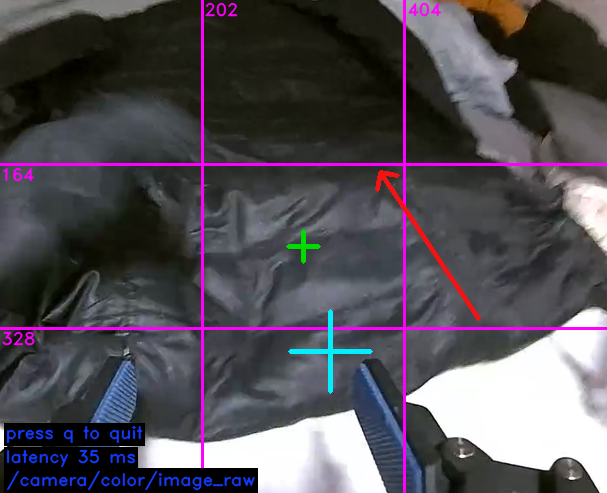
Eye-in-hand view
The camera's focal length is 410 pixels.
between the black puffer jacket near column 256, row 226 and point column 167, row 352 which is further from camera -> The black puffer jacket near column 256, row 226
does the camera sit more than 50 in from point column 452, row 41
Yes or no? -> No
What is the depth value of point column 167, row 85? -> About 16 in
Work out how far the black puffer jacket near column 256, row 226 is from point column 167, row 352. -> About 3 in
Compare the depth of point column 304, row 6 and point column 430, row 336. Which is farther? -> Point column 304, row 6
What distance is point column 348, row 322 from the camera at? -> About 7 in
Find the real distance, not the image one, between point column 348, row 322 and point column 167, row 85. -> About 13 in
